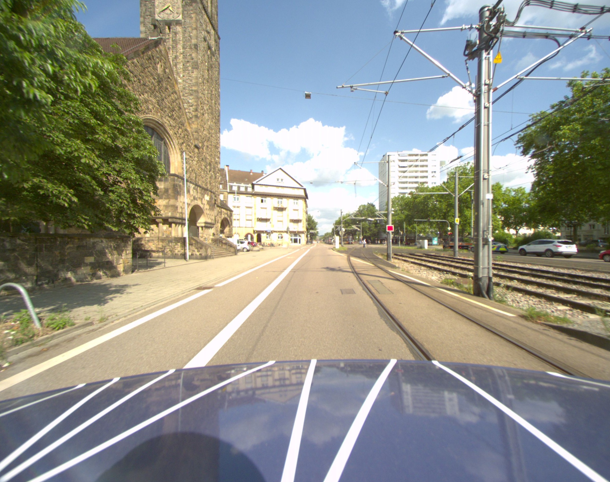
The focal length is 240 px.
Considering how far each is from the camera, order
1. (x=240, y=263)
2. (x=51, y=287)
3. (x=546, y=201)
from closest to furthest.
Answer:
1. (x=51, y=287)
2. (x=240, y=263)
3. (x=546, y=201)

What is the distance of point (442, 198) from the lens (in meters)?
56.9

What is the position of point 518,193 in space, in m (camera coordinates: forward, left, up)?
(69.16, -65.13, 14.46)

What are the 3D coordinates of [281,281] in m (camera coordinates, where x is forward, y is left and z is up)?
(9.66, 0.94, -1.66)

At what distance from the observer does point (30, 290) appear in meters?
7.28

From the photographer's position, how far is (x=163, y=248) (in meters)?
19.2

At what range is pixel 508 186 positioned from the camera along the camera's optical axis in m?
70.6

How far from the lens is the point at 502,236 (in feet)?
130

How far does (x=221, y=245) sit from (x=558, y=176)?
38.2m

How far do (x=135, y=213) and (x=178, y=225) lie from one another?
9848 millimetres

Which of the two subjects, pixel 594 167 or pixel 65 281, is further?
pixel 594 167

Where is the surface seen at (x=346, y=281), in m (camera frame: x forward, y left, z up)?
(8.97, -1.59, -1.57)

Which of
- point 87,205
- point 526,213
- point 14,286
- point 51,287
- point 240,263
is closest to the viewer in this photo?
point 14,286

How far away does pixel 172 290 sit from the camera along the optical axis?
27.1 ft

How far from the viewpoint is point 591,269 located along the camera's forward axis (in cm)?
1151

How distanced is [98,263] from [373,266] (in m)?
12.7

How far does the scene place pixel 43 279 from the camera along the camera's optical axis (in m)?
7.56

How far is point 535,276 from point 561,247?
14717 millimetres

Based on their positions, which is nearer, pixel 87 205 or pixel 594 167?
pixel 87 205

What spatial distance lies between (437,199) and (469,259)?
4567 centimetres

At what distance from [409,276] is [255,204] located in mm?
64052

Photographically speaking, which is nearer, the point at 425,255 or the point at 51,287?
the point at 51,287

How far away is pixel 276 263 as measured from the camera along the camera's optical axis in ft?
57.7
